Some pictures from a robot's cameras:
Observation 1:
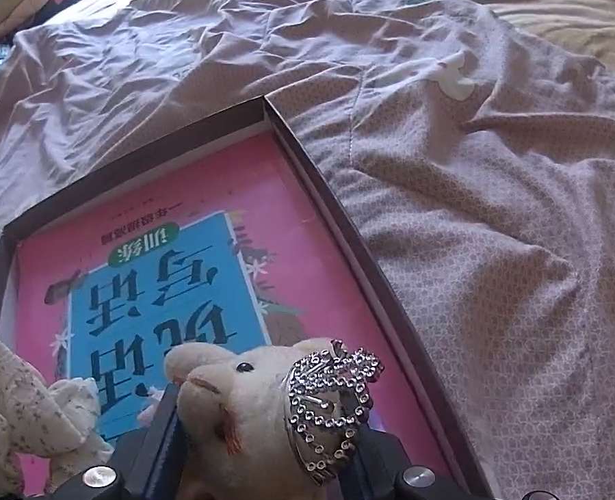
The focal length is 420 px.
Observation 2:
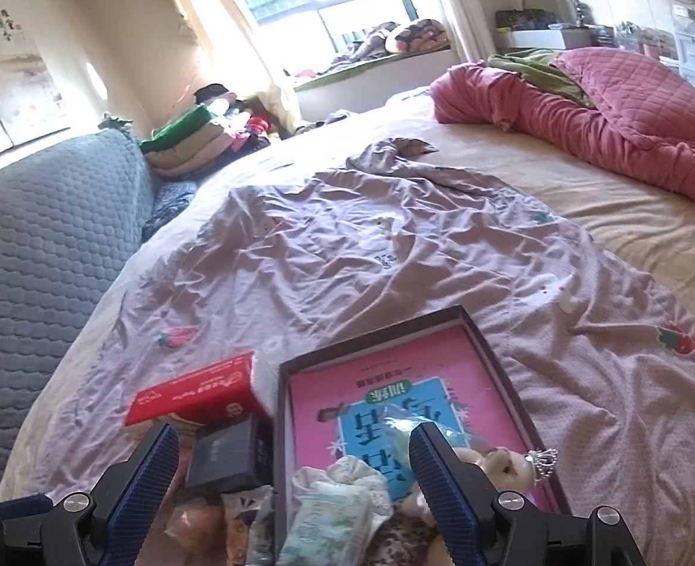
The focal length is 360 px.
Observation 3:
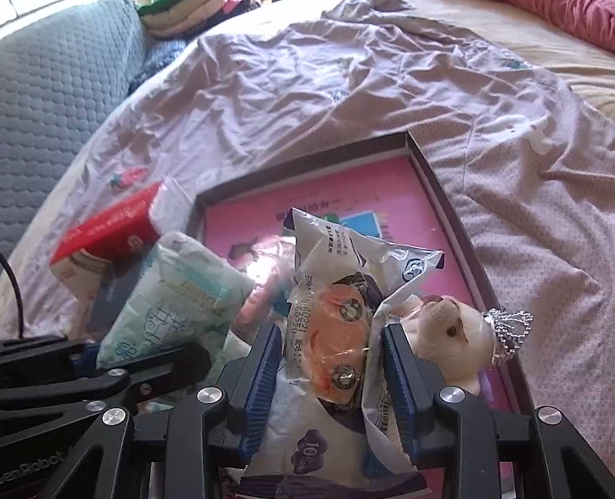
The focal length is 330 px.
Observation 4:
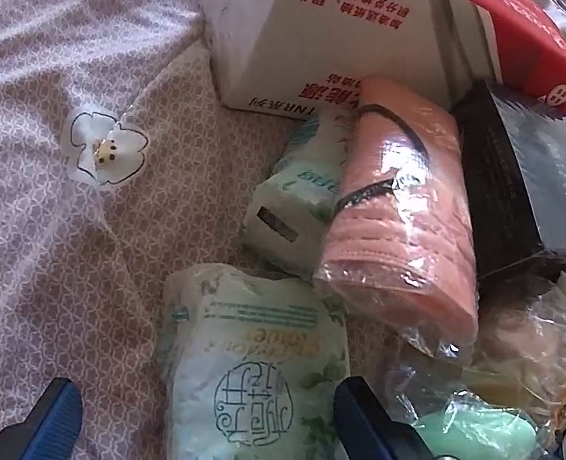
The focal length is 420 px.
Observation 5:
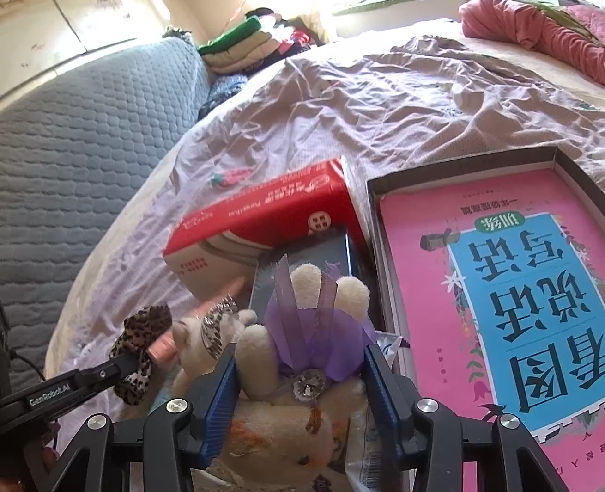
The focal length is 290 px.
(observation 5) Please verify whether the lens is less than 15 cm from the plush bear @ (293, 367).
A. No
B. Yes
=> B. Yes
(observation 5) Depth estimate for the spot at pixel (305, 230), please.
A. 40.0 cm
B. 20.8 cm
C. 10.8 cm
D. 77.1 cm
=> B. 20.8 cm
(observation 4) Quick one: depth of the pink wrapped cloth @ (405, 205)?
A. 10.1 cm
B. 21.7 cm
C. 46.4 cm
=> A. 10.1 cm
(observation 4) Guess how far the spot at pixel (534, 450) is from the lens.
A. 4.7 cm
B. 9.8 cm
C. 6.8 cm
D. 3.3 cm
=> B. 9.8 cm
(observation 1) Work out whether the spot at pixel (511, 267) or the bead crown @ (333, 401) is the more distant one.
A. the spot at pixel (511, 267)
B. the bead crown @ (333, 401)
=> A. the spot at pixel (511, 267)
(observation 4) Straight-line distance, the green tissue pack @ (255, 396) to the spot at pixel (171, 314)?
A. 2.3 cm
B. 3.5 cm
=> B. 3.5 cm
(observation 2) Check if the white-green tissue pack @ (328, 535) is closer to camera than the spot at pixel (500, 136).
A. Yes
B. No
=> A. Yes
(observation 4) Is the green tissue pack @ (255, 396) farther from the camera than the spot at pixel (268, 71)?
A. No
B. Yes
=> A. No
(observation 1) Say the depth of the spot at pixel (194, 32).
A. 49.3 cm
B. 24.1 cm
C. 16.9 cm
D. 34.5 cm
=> A. 49.3 cm
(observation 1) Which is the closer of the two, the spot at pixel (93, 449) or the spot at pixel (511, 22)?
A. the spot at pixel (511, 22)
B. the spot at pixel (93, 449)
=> B. the spot at pixel (93, 449)
